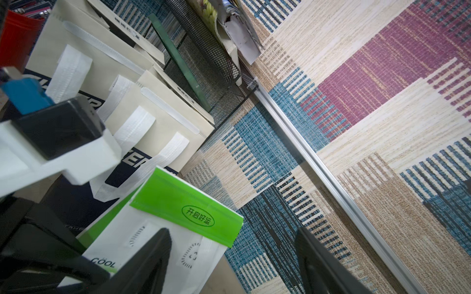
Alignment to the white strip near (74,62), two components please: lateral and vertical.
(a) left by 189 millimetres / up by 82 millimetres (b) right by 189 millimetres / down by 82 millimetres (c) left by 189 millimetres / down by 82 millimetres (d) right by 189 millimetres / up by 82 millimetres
a
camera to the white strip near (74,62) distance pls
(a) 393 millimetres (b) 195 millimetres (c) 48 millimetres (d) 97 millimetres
b
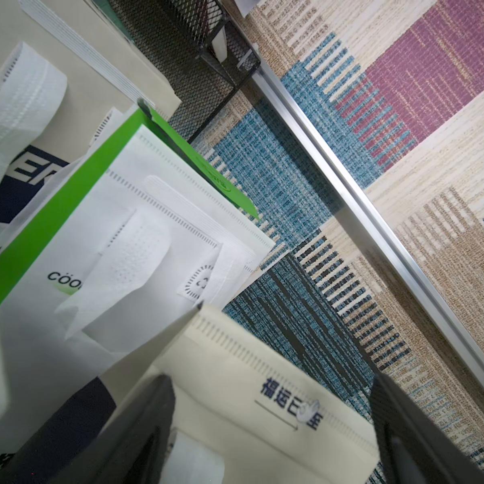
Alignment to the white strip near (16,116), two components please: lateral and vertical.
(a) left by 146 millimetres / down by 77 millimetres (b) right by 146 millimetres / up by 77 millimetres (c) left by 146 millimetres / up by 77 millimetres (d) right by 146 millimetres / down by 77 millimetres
c
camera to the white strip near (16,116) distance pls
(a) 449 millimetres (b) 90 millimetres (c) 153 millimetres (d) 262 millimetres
c
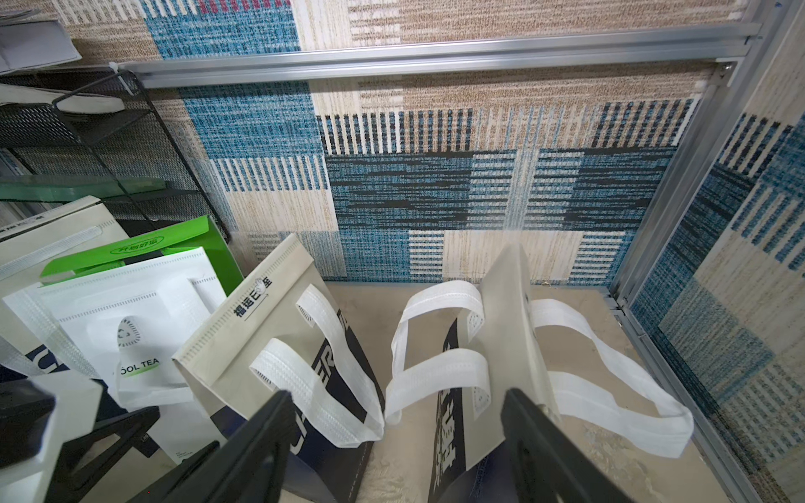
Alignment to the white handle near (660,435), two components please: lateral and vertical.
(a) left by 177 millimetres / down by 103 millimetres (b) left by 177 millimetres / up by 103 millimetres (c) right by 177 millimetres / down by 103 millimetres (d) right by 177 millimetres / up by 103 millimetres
c
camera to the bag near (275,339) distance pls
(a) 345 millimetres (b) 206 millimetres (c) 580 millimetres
b
